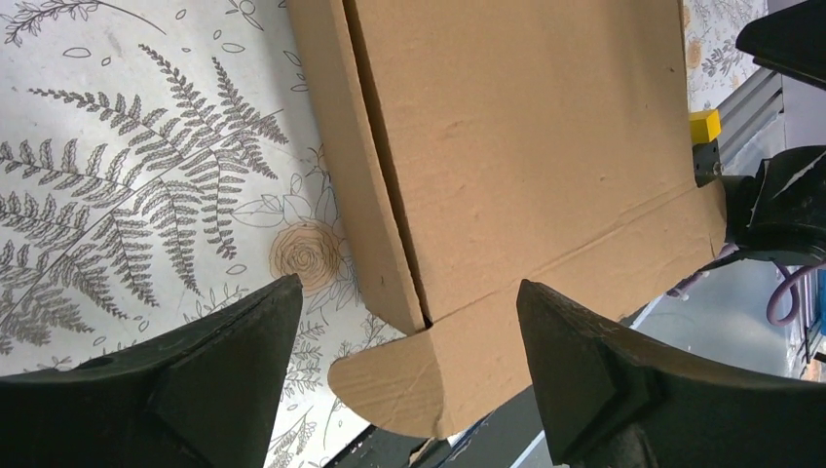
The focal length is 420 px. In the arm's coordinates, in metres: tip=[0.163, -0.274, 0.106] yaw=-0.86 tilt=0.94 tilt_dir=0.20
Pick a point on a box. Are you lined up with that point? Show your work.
Box: at (500, 107)
Where the gripper would land if lowered vertically: (313, 258)
Gap right in the picture ≈ 0.069 m
Gap up in the picture ≈ 0.078 m
Picture right, in the arm's axes = (cos(yaw), sin(yaw)) = (cos(-0.86), sin(-0.86)) = (0.652, -0.758)
Picture up, in the arm's axes = (-sin(yaw), cos(yaw)) = (0.758, 0.652)
Move = gap right × picture right + gap up × picture up = 0.069 × (0.652, -0.758) + 0.078 × (0.758, 0.652) = (0.104, -0.001) m
Target = tip + move = (0.163, -0.274) + (0.104, -0.001) = (0.267, -0.275) m
Distance to move = √(0.104² + (-0.001)²) = 0.104 m
Lined up (within 0.02 m)? 0.104 ≥ 0.02, so no
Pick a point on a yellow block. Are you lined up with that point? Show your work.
Yellow block: at (703, 119)
Where the gripper would land if lowered vertically: (313, 258)
Gap right in the picture ≈ 0.384 m
Gap up in the picture ≈ 0.113 m
Picture right, in the arm's axes = (cos(yaw), sin(yaw)) = (cos(-0.86), sin(-0.86)) = (0.652, -0.758)
Picture up, in the arm's axes = (-sin(yaw), cos(yaw)) = (0.758, 0.652)
Move = gap right × picture right + gap up × picture up = 0.384 × (0.652, -0.758) + 0.113 × (0.758, 0.652) = (0.336, -0.217) m
Target = tip + move = (0.163, -0.274) + (0.336, -0.217) = (0.499, -0.491) m
Distance to move = √(0.336² + (-0.217)²) = 0.400 m
Lined up (within 0.02 m)? 0.400 ≥ 0.02, so no
